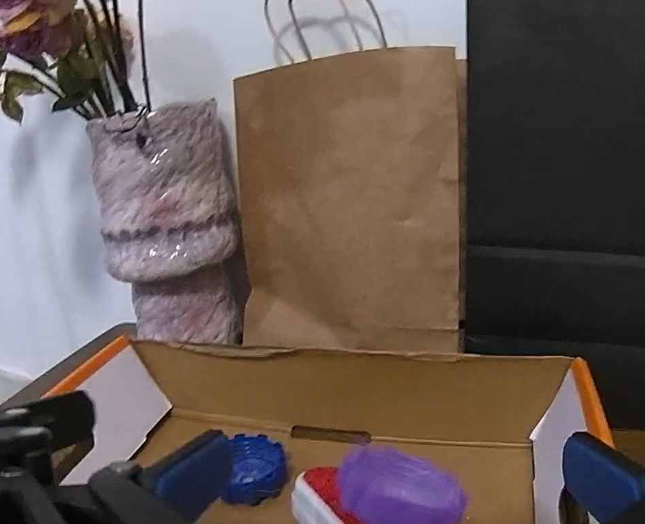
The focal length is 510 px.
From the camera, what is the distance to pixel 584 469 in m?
0.105

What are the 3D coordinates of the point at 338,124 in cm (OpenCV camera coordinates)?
(1.1, -10.7, 38.9)

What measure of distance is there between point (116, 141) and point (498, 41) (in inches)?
11.95

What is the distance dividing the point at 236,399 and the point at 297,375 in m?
0.059

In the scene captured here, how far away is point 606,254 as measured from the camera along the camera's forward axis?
0.287m

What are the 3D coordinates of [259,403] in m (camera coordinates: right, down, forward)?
(-0.047, 0.102, 0.359)

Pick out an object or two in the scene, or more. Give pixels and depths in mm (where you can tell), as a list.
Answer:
- black paper bag (643, 190): 267 mm
- purple toothed cap (401, 492)
- blue cap (255, 467): 291 mm

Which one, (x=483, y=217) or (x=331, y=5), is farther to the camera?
(x=331, y=5)

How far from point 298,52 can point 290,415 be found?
31.7cm

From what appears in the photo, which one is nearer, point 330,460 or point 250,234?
point 330,460

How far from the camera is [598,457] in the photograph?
99mm

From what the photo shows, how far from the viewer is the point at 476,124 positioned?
0.992ft

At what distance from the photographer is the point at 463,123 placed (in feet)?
1.218

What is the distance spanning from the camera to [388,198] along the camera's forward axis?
0.378m

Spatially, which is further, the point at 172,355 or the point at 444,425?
the point at 172,355

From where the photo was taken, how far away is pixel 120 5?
47.8 cm

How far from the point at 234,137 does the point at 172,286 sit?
0.157 m

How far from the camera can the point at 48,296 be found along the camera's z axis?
0.713 m
